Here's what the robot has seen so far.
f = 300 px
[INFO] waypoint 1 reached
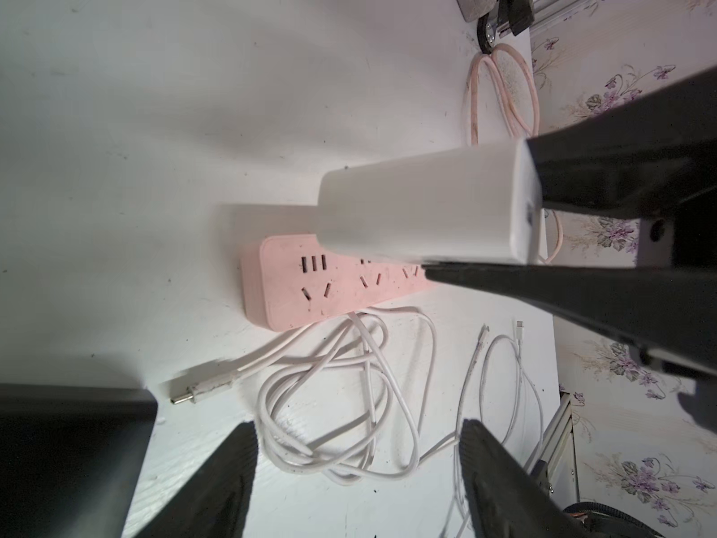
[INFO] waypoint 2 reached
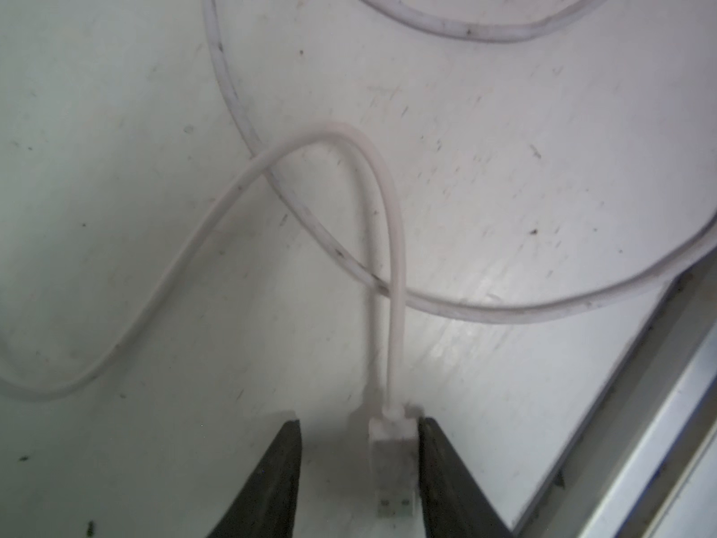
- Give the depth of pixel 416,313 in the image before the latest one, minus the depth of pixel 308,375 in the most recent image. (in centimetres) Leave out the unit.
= 16.7
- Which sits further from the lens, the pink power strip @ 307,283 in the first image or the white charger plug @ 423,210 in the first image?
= pink power strip
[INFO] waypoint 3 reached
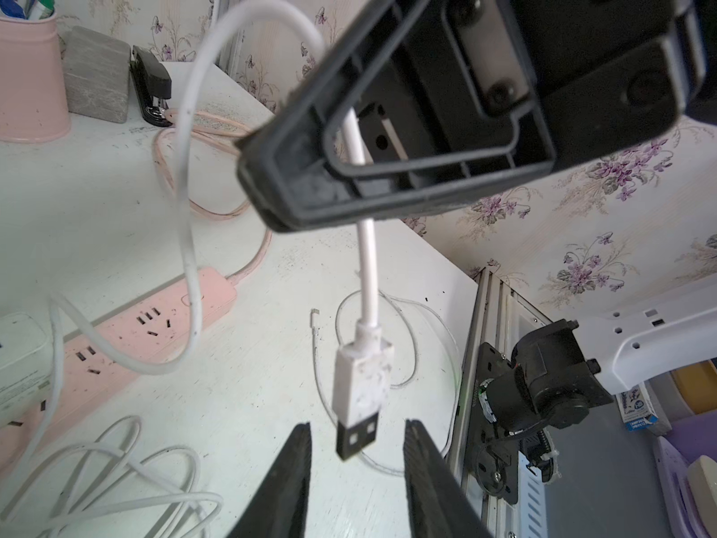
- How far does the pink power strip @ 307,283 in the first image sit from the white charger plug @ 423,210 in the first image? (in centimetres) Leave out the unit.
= 9.6
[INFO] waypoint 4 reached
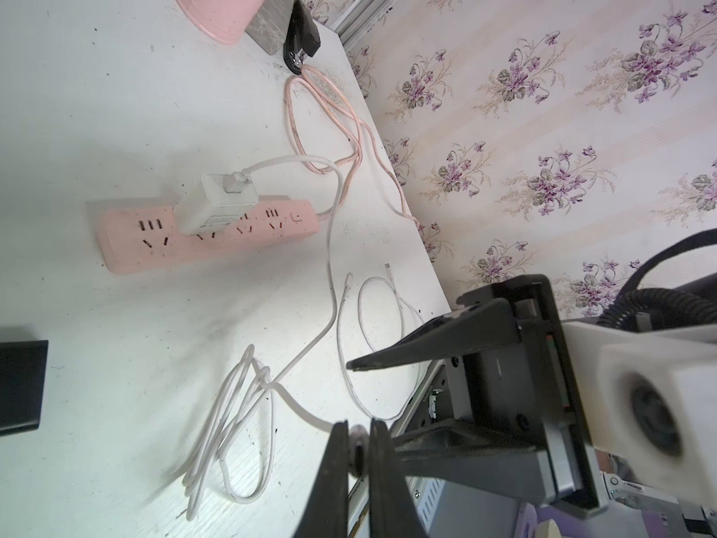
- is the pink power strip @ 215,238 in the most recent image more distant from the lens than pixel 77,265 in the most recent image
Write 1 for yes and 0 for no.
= 1
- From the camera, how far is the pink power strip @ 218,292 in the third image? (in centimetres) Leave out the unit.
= 29.8
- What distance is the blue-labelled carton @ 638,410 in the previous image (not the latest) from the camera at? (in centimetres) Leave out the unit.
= 54.3
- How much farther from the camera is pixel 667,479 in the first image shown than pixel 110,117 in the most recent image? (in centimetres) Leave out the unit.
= 27.9
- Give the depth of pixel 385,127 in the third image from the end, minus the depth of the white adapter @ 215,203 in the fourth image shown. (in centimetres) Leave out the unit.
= -13.5
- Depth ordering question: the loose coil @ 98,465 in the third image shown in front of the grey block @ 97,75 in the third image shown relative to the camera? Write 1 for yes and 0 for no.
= 1
